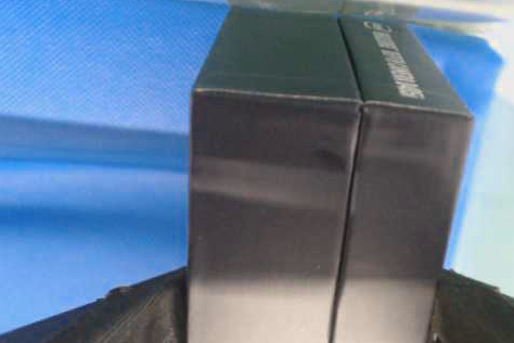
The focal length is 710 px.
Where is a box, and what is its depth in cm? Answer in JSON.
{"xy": [275, 108], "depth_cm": 12.4}
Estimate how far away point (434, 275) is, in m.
0.142
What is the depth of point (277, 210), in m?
0.134
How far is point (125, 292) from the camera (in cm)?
13.4
